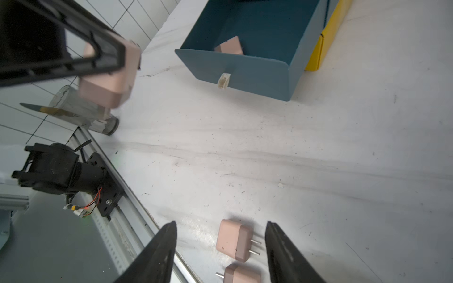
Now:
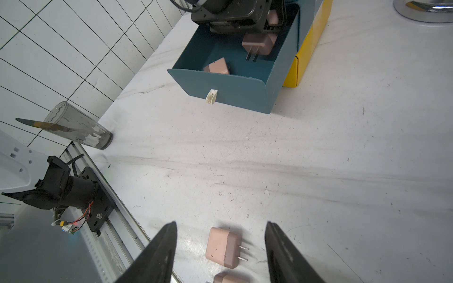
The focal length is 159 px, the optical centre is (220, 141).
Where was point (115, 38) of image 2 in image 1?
[117, 15]
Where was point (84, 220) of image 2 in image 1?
[94, 205]
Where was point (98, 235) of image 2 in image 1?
[108, 220]
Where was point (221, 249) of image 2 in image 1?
[232, 242]
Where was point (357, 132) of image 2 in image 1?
[386, 123]
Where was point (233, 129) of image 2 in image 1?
[245, 116]
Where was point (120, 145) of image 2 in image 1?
[127, 131]
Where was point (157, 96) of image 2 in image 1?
[162, 80]
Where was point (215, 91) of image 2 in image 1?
[228, 75]
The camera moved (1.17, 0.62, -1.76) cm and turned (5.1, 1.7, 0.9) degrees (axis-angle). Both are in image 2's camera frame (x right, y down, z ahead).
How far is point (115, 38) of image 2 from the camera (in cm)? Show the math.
Match in image 1: (117, 15)
Lens distortion: small, but non-square pixels can throw off triangulation
Depth by eye: about 59.3 cm
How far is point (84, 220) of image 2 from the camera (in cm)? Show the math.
Match in image 1: (94, 205)
Lens distortion: small, but non-square pixels can throw off triangulation
Depth by eye: about 38.6 cm
